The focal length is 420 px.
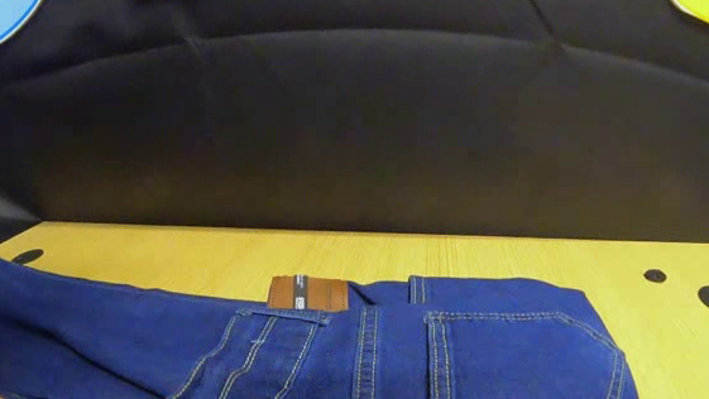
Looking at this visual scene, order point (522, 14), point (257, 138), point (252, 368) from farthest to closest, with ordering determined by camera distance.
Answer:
point (257, 138) → point (522, 14) → point (252, 368)

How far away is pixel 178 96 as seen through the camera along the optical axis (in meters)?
0.368

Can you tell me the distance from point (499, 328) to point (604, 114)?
0.833 feet

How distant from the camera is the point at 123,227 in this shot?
47.6 cm

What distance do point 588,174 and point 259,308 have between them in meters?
0.339

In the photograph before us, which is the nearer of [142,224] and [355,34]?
[355,34]

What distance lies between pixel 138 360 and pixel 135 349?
13 millimetres

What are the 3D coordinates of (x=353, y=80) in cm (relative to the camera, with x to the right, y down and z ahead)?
(0.2, -12.0, 34.5)

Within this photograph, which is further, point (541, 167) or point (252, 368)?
point (541, 167)

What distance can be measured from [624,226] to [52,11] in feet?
2.230

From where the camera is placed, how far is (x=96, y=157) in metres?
0.415

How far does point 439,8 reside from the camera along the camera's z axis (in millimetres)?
297

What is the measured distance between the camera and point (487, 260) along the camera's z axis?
15.09 inches

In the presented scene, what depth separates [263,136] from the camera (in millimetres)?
389

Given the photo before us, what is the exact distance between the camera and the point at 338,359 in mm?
200

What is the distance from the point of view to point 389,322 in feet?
0.770

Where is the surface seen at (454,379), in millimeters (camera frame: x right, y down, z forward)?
(54, 99, 181)

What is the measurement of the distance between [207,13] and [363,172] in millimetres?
229

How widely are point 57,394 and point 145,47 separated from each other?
35.4 cm

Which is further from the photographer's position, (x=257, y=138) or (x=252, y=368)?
(x=257, y=138)

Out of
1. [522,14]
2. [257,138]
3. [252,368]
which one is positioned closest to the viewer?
[252,368]

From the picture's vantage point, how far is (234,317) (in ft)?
0.803

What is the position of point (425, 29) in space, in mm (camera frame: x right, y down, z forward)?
(64, -161, 309)
